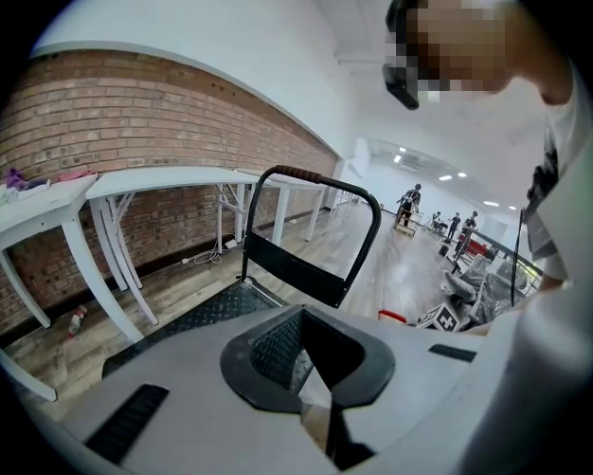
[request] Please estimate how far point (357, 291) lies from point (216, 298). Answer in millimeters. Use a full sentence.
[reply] In the real scene, point (357, 291) and point (216, 298) are separated by 1123 mm, point to point.
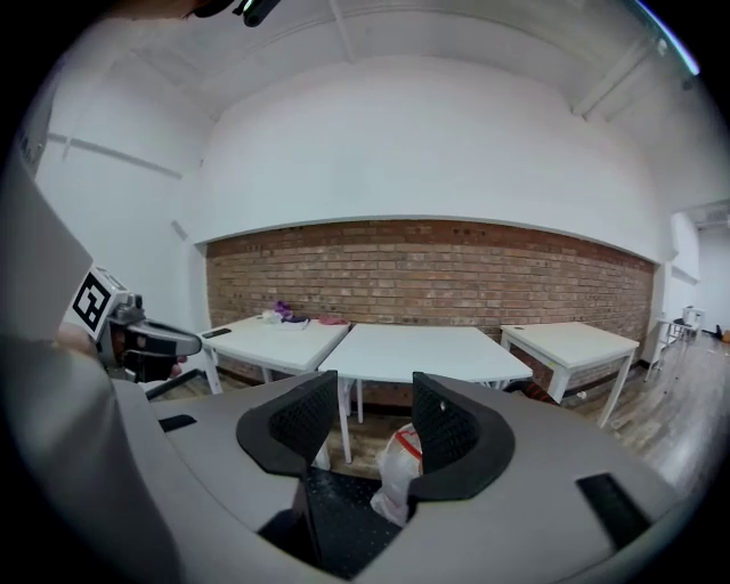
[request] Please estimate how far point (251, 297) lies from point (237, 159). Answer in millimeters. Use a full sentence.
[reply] In the real scene, point (251, 297) and point (237, 159) are separated by 1204 mm, point to point.
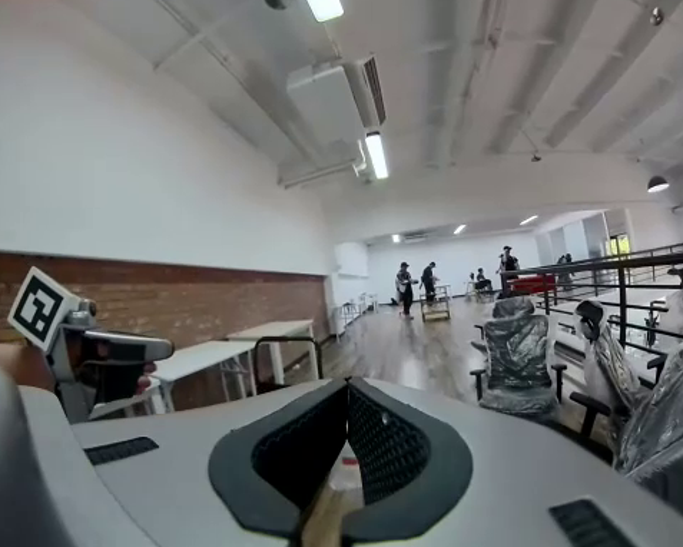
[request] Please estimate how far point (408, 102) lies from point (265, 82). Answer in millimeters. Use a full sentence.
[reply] In the real scene, point (408, 102) and point (265, 82) are separated by 1803 mm, point to point.
